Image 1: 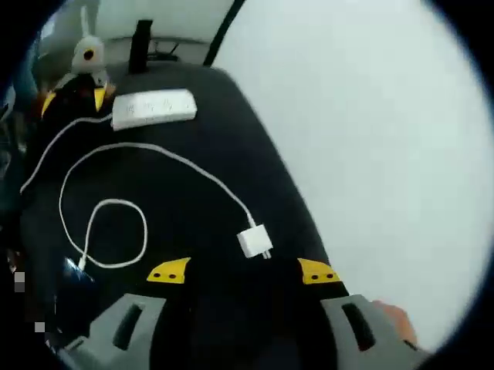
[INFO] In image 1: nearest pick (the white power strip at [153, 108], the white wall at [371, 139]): The white wall
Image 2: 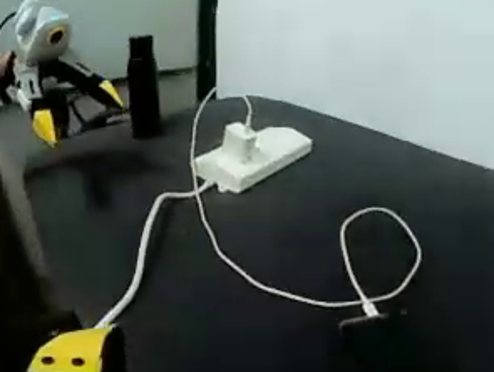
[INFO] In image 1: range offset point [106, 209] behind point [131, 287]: 3.4 cm
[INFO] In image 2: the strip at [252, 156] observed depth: 54.5 cm
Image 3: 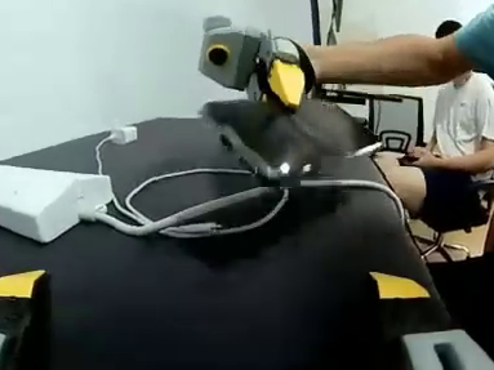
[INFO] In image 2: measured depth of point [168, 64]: 112.0 cm
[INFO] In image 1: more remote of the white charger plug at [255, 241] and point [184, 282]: The white charger plug at [255, 241]
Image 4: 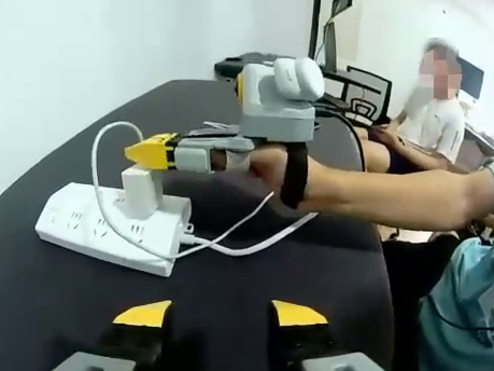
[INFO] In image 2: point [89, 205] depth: 49.2 cm
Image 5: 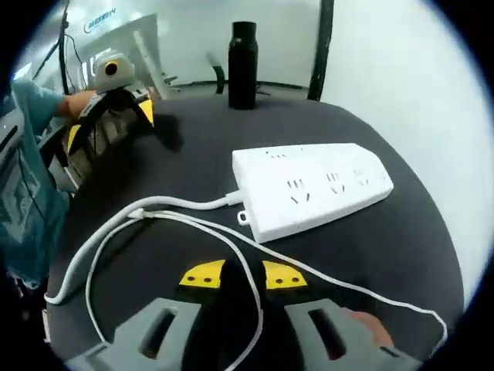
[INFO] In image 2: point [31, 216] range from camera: 46.1 cm
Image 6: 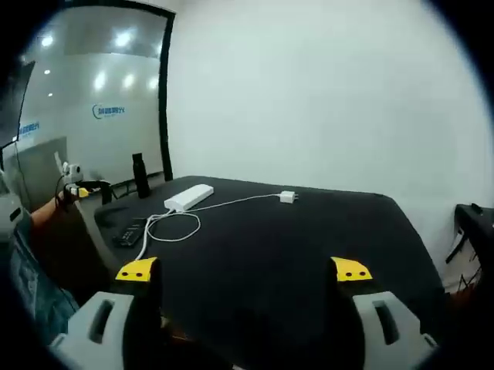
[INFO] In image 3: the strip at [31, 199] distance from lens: 16.5 cm
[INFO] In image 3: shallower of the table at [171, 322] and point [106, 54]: The table at [171, 322]
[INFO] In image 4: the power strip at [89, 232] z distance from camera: 20.8 cm
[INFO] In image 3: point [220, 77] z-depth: 29.7 cm
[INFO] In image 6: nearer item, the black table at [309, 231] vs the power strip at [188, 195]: The black table
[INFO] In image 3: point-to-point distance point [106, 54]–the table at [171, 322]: 81.9 cm
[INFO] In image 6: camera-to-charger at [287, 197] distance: 54.9 cm
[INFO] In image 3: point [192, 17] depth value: 110.4 cm
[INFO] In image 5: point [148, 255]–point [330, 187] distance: 17.8 cm
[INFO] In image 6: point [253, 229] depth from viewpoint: 40.7 cm
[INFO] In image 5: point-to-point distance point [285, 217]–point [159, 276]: 11.3 cm
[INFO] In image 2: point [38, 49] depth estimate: 40.2 cm
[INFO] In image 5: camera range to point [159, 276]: 10.4 cm
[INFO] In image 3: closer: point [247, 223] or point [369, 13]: Point [247, 223]
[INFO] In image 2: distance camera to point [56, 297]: 32.5 cm
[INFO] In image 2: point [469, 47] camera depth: 54.3 cm
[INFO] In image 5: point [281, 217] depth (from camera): 12.0 cm
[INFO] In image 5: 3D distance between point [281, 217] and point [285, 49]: 76.1 cm
